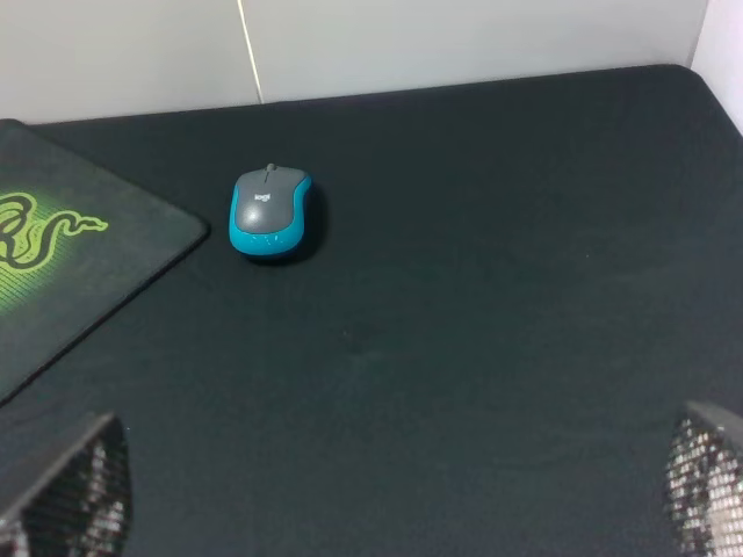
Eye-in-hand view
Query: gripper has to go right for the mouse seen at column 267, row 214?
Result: No
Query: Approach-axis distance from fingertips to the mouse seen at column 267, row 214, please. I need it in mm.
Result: Measured along the approach axis, the fingertips are short of the mouse seen at column 267, row 214 by 377 mm.
